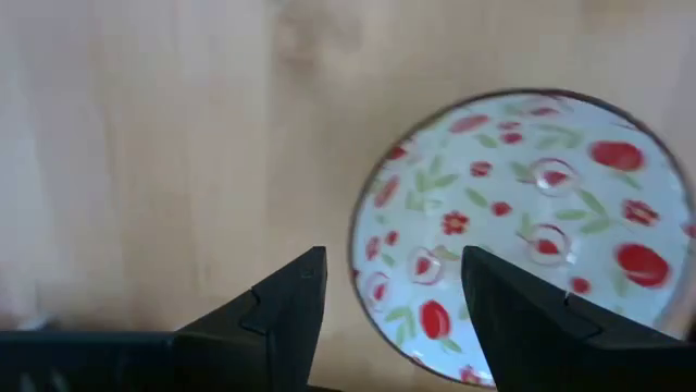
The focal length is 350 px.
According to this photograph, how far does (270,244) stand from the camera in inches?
8.02

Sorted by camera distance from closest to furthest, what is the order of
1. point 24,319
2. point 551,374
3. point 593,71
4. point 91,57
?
point 551,374 < point 593,71 < point 91,57 < point 24,319

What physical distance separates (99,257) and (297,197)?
140 millimetres

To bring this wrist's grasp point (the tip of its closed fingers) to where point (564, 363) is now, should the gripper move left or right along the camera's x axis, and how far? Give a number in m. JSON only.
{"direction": "right", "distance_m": 0.024}

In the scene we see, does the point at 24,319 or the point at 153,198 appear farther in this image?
the point at 24,319

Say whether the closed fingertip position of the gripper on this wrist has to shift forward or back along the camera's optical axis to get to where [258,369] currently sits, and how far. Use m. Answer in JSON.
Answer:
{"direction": "back", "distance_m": 0.053}

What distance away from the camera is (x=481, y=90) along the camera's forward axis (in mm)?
165

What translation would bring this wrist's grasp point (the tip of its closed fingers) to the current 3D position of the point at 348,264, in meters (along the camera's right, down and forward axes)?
(-0.012, 0.017, 0.091)

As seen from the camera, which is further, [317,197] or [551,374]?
[317,197]

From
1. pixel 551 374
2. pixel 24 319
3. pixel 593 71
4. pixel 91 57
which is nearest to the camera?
pixel 551 374

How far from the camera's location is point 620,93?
15.7cm

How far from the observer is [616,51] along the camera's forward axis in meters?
0.153

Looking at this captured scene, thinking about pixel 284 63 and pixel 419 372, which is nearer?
pixel 284 63

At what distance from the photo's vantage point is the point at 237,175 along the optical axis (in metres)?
0.194

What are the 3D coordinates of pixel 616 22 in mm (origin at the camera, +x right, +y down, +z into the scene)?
(114, -76, 150)

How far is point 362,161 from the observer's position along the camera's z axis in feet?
0.599

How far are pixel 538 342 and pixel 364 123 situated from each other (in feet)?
0.438

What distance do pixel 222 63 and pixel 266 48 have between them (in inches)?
0.99

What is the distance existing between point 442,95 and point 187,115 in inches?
5.23

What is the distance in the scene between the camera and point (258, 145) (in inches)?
7.37

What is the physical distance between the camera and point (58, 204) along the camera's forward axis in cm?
21.5

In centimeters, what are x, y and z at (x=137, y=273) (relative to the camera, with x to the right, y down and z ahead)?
(-13.6, 4.7, 22.2)

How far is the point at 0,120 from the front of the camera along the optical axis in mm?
202

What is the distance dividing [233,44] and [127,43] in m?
0.058

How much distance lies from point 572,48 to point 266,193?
6.42 inches

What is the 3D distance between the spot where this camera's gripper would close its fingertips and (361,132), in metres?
0.087

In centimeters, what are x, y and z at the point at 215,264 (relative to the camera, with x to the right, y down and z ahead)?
(-8.2, 3.9, 21.3)
